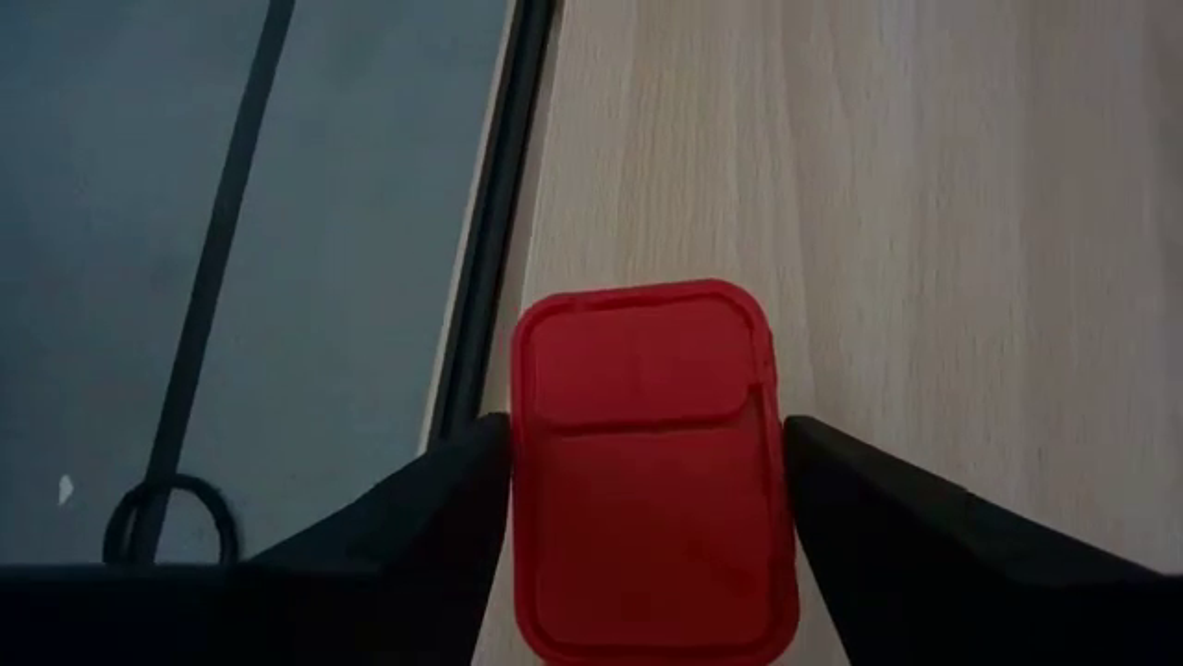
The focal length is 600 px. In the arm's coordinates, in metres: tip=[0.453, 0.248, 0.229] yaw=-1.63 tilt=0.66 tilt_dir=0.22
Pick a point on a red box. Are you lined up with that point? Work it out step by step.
Red box: at (651, 470)
Where the gripper would land if it went straight down: (651, 442)
Gap right in the picture ≈ 0.001 m
Gap up in the picture ≈ -0.006 m
Picture right, in the arm's axes = (cos(yaw), sin(yaw)) = (cos(-1.63), sin(-1.63)) = (-0.059, -0.998)
Picture up, in the arm's axes = (-sin(yaw), cos(yaw)) = (0.998, -0.059)
Move = gap right * picture right + gap up * picture up = 0.001 * (-0.059, -0.998) + (-0.006) * (0.998, -0.059) = (-0.006, -0.001) m
Target = tip + move = (0.453, 0.248) + (-0.006, -0.001) = (0.447, 0.247) m
Distance to move = sqrt((-0.006)^2 + (-0.001)^2) = 0.006 m
Lined up (within 0.02 m)? 0.006 < 0.02, so yes
